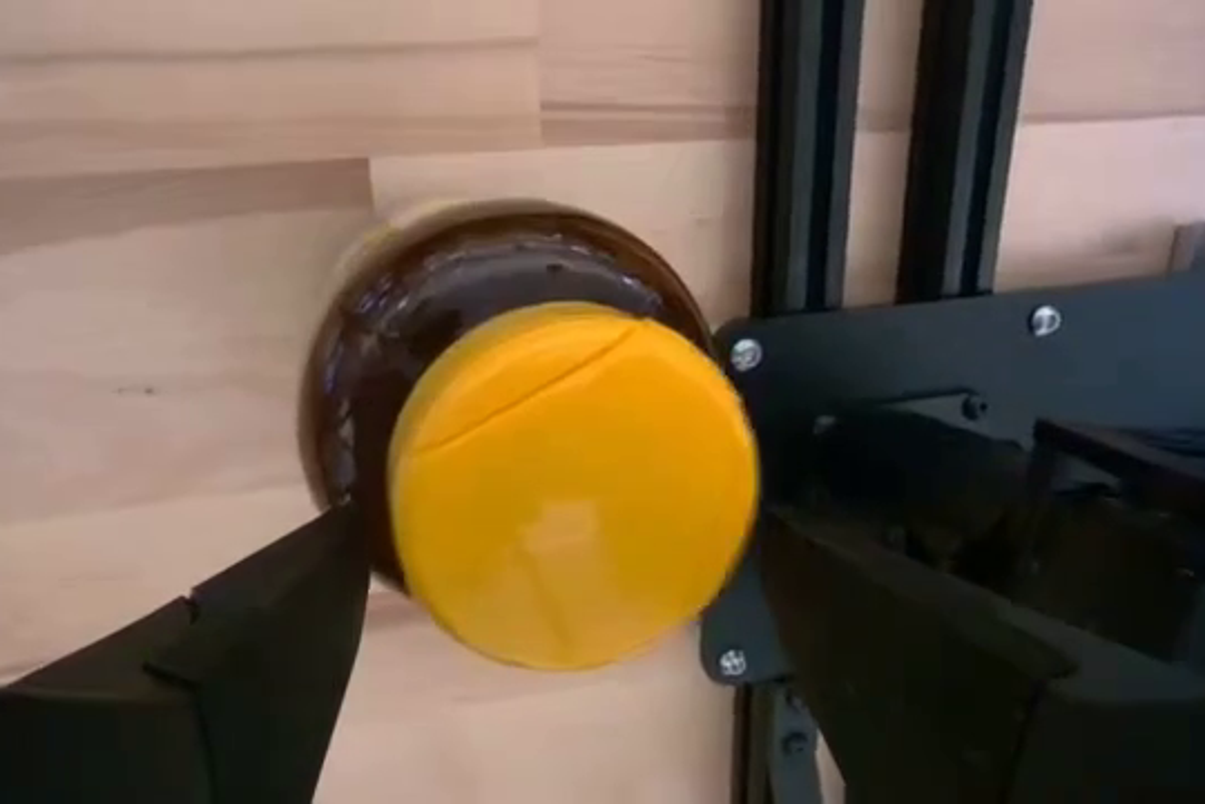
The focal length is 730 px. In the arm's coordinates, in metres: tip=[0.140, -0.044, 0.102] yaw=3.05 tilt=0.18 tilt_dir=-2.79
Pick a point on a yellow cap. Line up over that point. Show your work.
Yellow cap: pixel (567, 479)
Where the gripper would land: (575, 528)
Offset right in the picture ≈ -0.006 m
Offset up in the picture ≈ 0.015 m
Picture right, in the arm's axes = (cos(yaw), sin(yaw)) = (cos(3.05), sin(3.05)) = (-0.996, 0.091)
Picture up, in the arm's axes = (-sin(yaw), cos(yaw)) = (-0.091, -0.996)
Move = offset right × picture right + offset up × picture up = -0.006 × (-0.996, 0.091) + 0.015 × (-0.091, -0.996) = (0.005, -0.015) m
Goal = tip + move = (0.140, -0.044) + (0.005, -0.015) = (0.145, -0.059) m
Distance to move = √(0.005² + (-0.015)²) = 0.016 m
Lined up already (within 0.02 m)? 0.016 < 0.02, so yes
